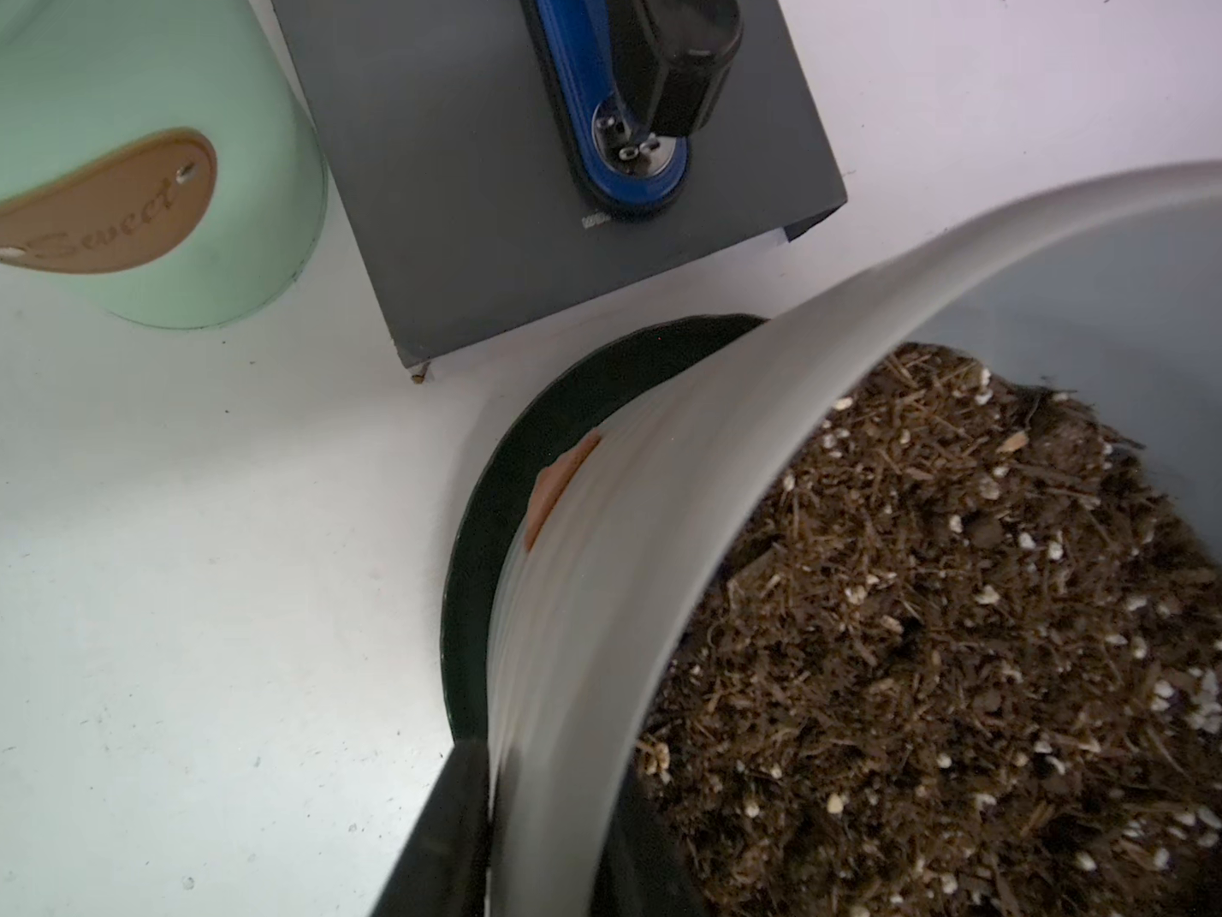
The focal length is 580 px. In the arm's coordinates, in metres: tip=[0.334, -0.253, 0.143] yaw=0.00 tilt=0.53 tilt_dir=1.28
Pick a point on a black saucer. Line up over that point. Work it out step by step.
Black saucer: at (503, 524)
Going straight down, the gripper lands at: (542, 770)
Error right in the picture ≈ 0.006 m, after correcting for the viewing angle (in raw pixels, the point is left of the landing spot)
Error up in the picture ≈ 0.027 m
Picture right, in the arm's axes = (cos(yaw), sin(yaw)) = (cos(0.00), sin(0.00)) = (1.000, 0.000)
Picture up, in the arm's axes = (-sin(yaw), cos(yaw)) = (0.000, 1.000)
Move = error right * picture right + error up * picture up = 0.006 * (1.000, 0.000) + 0.027 * (0.000, 1.000) = (0.006, 0.027) m
New position = tip + move = (0.334, -0.253) + (0.006, 0.027) = (0.340, -0.226) m
Distance to move = sqrt(0.006^2 + 0.027^2) = 0.028 m
Already lined up (within 0.02 m)? 0.028 >= 0.02, so no
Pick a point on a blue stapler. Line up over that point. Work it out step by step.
Blue stapler: at (628, 70)
Going straight down, the gripper lands at: (542, 770)
Error right in the picture ≈ 0.033 m
Error up in the picture ≈ 0.147 m
Picture right, in the arm's axes = (cos(yaw), sin(yaw)) = (cos(0.00), sin(0.00)) = (1.000, 0.000)
Picture up, in the arm's axes = (-sin(yaw), cos(yaw)) = (0.000, 1.000)
Move = error right * picture right + error up * picture up = 0.033 * (1.000, 0.000) + 0.147 * (0.000, 1.000) = (0.033, 0.147) m
New position = tip + move = (0.334, -0.253) + (0.033, 0.147) = (0.367, -0.106) m
Distance to move = sqrt(0.033^2 + 0.147^2) = 0.151 m
Already lined up (within 0.02 m)? 0.151 >= 0.02, so no
